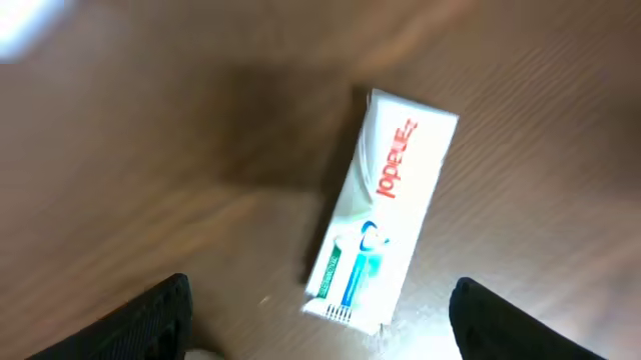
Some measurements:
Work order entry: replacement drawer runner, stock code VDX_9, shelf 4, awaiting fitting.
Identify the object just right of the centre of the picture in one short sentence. It is a small, mostly white box with printed graphics.
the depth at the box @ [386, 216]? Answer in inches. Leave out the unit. 6.7
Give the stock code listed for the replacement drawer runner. VDX_9
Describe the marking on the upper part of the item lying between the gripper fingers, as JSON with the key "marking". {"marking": "red lettering"}
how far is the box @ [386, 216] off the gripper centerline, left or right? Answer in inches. right by 1.3
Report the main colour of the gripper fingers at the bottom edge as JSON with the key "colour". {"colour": "black"}
